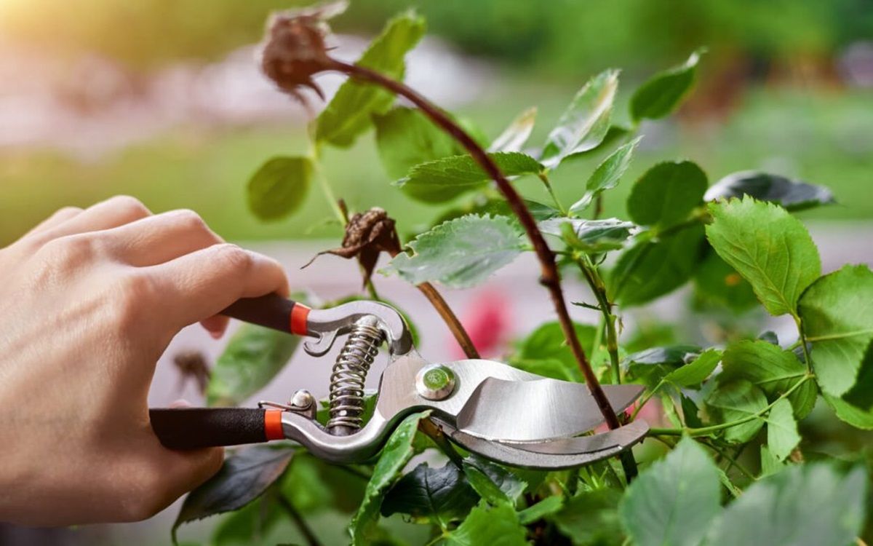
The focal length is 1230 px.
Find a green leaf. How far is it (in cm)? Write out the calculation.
Pixel: (461, 175)
Opposite edges: (400, 187), (536, 161)
Span in pixels = sqrt((536 - 400)**2 + (187 - 161)**2) = 138 px
Actual span ~ 4.5 cm
Depth = focal length * actual span / span in pixels = 1230 * 4.5 / 138 = 40.1 cm
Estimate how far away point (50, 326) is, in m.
0.40
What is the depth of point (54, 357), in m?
0.39
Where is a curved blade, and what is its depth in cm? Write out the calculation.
Pixel: (553, 447)
Opposite edges: (452, 440), (644, 437)
Span in pixels = sqrt((644 - 452)**2 + (440 - 437)**2) = 192 px
Actual span ~ 5.9 cm
Depth = focal length * actual span / span in pixels = 1230 * 5.9 / 192 = 37.8 cm
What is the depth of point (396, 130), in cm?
49.0
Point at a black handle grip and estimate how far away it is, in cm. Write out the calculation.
Pixel: (208, 426)
Opposite edges: (152, 426), (263, 426)
Span in pixels = 263 - 152 = 111 px
Actual span ~ 3.8 cm
Depth = focal length * actual span / span in pixels = 1230 * 3.8 / 111 = 42.1 cm
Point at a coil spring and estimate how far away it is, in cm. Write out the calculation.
Pixel: (353, 376)
Opposite edges: (337, 435), (368, 316)
Span in pixels = sqrt((368 - 337)**2 + (435 - 316)**2) = 123 px
Actual span ~ 4.1 cm
Depth = focal length * actual span / span in pixels = 1230 * 4.1 / 123 = 41.0 cm
